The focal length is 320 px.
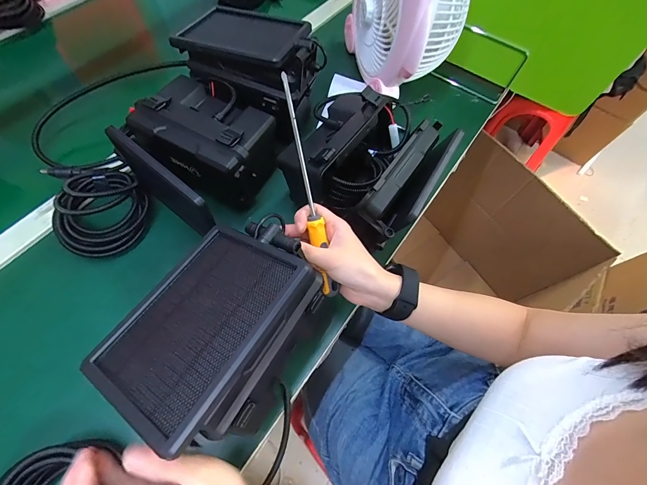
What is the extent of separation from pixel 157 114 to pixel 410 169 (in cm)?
32.7

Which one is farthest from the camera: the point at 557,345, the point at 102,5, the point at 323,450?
the point at 102,5

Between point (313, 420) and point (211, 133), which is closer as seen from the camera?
point (211, 133)

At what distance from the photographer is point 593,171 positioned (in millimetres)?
1317

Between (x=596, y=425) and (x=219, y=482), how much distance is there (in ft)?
0.912

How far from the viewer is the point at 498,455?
9.45 inches

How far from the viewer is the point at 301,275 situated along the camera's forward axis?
0.270 meters

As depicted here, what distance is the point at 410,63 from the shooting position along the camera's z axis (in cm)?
59.8

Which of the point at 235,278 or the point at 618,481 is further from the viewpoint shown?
the point at 235,278

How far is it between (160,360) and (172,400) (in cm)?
3.4

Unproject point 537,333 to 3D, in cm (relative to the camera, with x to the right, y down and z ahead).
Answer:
(24.7, 10.6, 36.5)

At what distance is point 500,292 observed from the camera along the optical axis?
1.082 m

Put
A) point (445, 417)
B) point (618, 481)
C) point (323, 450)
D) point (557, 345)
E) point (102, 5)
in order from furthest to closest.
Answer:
point (102, 5)
point (323, 450)
point (445, 417)
point (557, 345)
point (618, 481)

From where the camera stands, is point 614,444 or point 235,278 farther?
point 235,278

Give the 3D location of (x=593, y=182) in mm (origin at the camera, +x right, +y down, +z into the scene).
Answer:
(1152, -256, 1352)

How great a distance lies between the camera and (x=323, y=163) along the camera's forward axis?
374 millimetres

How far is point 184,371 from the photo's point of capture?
0.235 metres

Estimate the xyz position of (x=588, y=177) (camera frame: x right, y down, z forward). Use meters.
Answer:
(1.114, -0.273, 1.332)

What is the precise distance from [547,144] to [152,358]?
4.503 ft

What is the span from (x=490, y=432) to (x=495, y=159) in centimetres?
84.2

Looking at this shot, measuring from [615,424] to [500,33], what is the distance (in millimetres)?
586

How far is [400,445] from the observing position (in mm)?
397

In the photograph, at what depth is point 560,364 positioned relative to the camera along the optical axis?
0.275m
